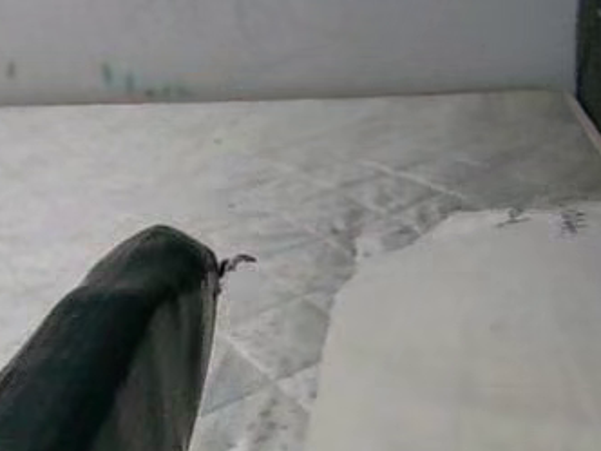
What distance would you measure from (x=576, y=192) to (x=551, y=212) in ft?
1.331

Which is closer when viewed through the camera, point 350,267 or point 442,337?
point 442,337

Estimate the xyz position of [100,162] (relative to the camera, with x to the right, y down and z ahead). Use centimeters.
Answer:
(-28.8, -9.2, 110.9)

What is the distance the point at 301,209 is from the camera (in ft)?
2.931

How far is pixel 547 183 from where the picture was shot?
885mm

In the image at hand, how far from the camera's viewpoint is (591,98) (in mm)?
1068

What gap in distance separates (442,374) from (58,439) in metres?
0.290

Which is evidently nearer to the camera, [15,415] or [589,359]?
[15,415]

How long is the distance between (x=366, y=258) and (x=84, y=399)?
2.320 ft

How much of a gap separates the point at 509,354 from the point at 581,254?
116 millimetres

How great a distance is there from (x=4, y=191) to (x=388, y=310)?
771 mm

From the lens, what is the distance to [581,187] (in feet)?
2.830

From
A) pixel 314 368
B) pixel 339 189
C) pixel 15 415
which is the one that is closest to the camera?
pixel 15 415

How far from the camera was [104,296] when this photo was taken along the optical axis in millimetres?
77

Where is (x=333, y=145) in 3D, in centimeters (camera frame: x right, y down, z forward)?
(5.2, -11.7, 108.3)

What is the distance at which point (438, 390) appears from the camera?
322mm

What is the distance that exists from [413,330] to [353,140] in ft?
2.434

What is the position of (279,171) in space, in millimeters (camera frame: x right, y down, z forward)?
(-26, -74, 1012)

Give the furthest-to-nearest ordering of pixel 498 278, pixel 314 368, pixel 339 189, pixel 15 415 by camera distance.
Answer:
pixel 339 189 > pixel 314 368 > pixel 498 278 > pixel 15 415

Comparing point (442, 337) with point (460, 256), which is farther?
point (460, 256)

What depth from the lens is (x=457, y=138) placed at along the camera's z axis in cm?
106.2

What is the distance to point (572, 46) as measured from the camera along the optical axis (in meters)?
1.191

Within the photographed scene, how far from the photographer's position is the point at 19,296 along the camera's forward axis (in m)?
0.766
